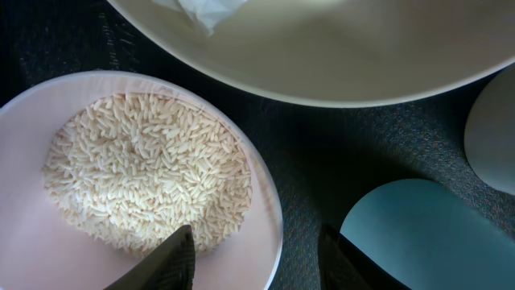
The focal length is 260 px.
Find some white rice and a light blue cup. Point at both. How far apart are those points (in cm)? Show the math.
White rice: pixel (147, 171), depth: about 12.4 cm
Light blue cup: pixel (426, 237), depth: about 10.9 cm
Difference in the image plane: about 12.6 cm
Depth difference = 12.4 - 10.9 = 1.5 cm
Distance = sqrt(difference in the image plane^2 + depth difference^2) = sqrt(12.6^2 + 1.5^2) = 12.7 cm
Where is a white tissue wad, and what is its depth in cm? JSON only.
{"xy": [206, 11], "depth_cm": 9.1}
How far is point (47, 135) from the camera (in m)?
0.11
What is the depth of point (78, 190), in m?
0.12
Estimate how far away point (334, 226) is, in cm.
15.3
